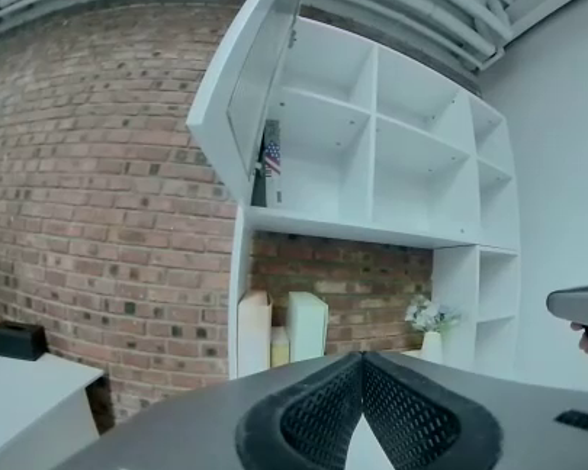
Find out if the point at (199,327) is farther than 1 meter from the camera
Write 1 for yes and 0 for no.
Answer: 0
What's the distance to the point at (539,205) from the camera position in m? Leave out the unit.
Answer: 0.661
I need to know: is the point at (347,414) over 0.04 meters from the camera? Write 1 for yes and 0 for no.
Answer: 1
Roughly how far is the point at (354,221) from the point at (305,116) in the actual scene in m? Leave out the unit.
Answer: 0.347
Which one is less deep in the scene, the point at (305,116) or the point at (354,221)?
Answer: point at (354,221)
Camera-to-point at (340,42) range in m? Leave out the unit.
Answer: 0.593
